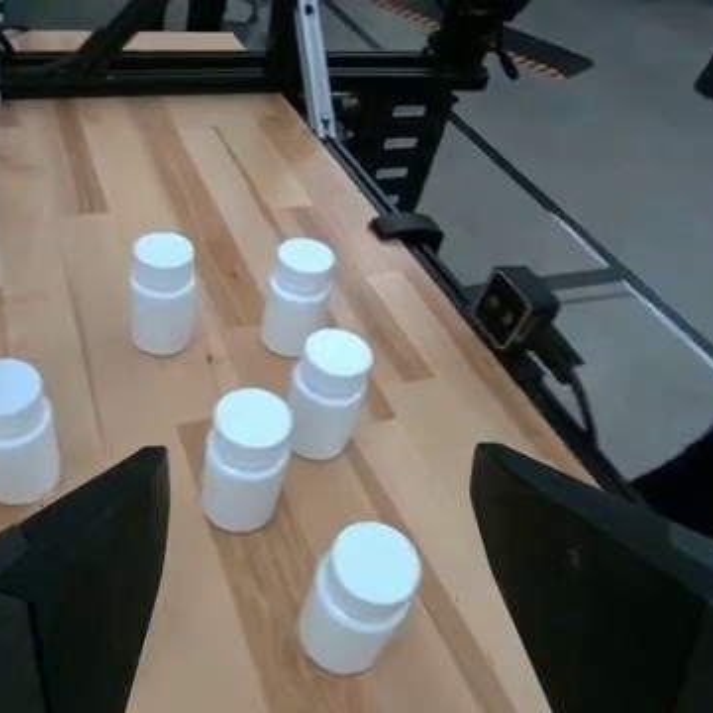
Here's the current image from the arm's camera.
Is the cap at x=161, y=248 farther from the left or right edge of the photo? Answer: right
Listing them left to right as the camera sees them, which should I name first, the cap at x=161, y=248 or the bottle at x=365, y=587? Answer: the cap
